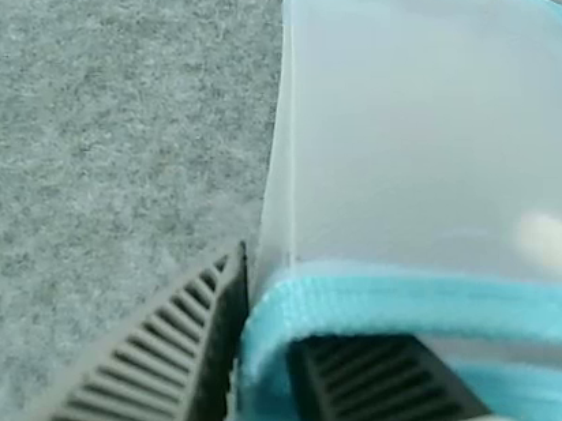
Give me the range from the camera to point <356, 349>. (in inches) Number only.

3.8

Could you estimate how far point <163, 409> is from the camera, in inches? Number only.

3.4

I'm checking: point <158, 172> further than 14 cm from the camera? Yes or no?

Yes.

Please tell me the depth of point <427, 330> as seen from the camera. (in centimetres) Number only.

10.1

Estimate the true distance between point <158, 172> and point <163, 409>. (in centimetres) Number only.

14.3

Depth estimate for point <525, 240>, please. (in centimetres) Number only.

18.6

